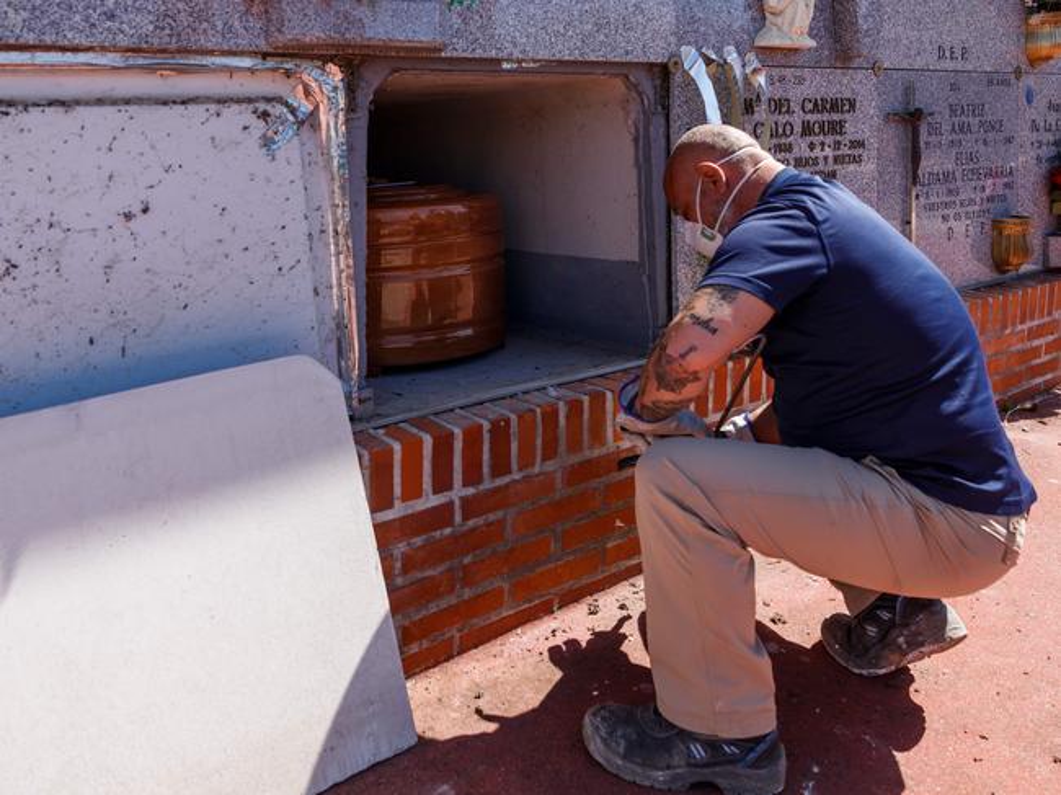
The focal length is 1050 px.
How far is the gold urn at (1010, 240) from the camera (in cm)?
471.9
